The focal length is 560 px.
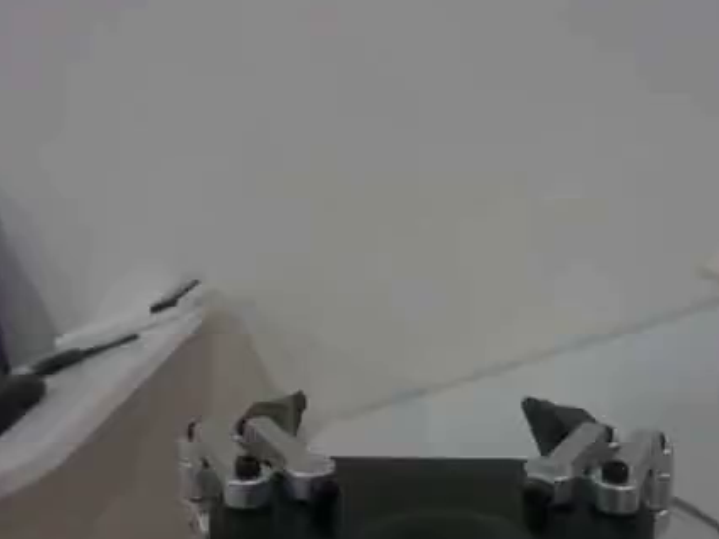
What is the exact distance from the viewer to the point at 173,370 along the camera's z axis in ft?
2.44

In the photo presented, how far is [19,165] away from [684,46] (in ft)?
2.49

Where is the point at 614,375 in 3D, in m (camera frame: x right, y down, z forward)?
(0.271, 0.112, 0.577)

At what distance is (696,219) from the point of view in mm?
601

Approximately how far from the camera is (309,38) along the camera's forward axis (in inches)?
23.77

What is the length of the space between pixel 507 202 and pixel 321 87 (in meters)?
0.24

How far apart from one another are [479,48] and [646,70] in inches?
6.91

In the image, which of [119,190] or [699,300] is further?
[119,190]

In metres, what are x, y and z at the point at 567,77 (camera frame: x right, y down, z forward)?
(0.220, -0.203, 0.578)

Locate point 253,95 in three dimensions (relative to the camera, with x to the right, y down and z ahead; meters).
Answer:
(-0.117, -0.194, 0.630)

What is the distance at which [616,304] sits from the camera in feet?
2.11

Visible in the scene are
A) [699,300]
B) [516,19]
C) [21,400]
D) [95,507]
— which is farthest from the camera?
[95,507]

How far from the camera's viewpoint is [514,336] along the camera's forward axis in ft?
2.20

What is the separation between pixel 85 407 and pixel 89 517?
48.7 centimetres

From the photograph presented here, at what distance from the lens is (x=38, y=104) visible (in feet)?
2.18

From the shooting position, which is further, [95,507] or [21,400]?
[95,507]

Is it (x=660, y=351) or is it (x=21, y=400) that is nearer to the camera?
(x=21, y=400)

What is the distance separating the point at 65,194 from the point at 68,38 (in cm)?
17.9

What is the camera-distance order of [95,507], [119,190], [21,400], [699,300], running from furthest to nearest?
[95,507]
[119,190]
[699,300]
[21,400]

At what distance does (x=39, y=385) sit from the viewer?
0.53 metres

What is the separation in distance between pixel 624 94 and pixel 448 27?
0.20m

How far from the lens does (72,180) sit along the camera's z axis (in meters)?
0.69

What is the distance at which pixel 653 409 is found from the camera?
0.50 metres
